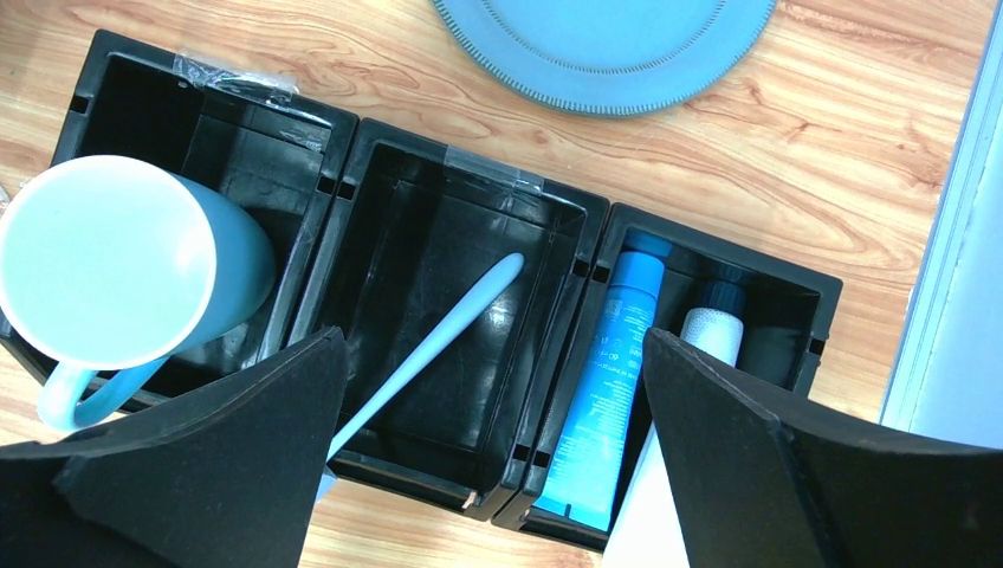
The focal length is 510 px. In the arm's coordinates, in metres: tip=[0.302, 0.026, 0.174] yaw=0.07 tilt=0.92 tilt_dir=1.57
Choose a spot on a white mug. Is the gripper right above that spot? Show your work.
White mug: at (137, 259)
Going straight down, the gripper lands at: (467, 323)
Error right in the image ≈ -0.132 m
Error up in the image ≈ 0.029 m
Image right, in the arm's axes = (cos(yaw), sin(yaw)) = (cos(0.07), sin(0.07)) = (0.998, 0.070)
Image up, in the arm's axes = (-sin(yaw), cos(yaw)) = (-0.070, 0.998)
Move = error right * image right + error up * image up = -0.132 * (0.998, 0.070) + 0.029 * (-0.070, 0.998) = (-0.134, 0.020) m
Target = tip + move = (0.302, 0.026) + (-0.134, 0.020) = (0.168, 0.046) m
Length of the move = sqrt((-0.134)^2 + 0.020^2) = 0.135 m
Lined up (within 0.02 m)? 0.135 >= 0.02, so no
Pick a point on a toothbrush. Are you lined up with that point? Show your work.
Toothbrush: at (481, 295)
Going straight down, the gripper lands at: (467, 323)
Error right in the image ≈ 0.008 m
Error up in the image ≈ 0.015 m
Image right, in the arm's axes = (cos(yaw), sin(yaw)) = (cos(0.07), sin(0.07)) = (0.998, 0.070)
Image up, in the arm's axes = (-sin(yaw), cos(yaw)) = (-0.070, 0.998)
Move = error right * image right + error up * image up = 0.008 * (0.998, 0.070) + 0.015 * (-0.070, 0.998) = (0.007, 0.016) m
Target = tip + move = (0.302, 0.026) + (0.007, 0.016) = (0.309, 0.042) m
Length of the move = sqrt(0.007^2 + 0.016^2) = 0.017 m
Lined up (within 0.02 m)? 0.017 < 0.02, so yes
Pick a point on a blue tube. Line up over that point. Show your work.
Blue tube: at (580, 488)
Going straight down, the gripper lands at: (467, 323)
Error right in the image ≈ 0.059 m
Error up in the image ≈ -0.086 m
Image right, in the arm's axes = (cos(yaw), sin(yaw)) = (cos(0.07), sin(0.07)) = (0.998, 0.070)
Image up, in the arm's axes = (-sin(yaw), cos(yaw)) = (-0.070, 0.998)
Move = error right * image right + error up * image up = 0.059 * (0.998, 0.070) + (-0.086) * (-0.070, 0.998) = (0.065, -0.082) m
Target = tip + move = (0.302, 0.026) + (0.065, -0.082) = (0.367, -0.056) m
Length of the move = sqrt(0.065^2 + (-0.082)^2) = 0.105 m
Lined up to begin with (within 0.02 m)? 0.105 >= 0.02, so no
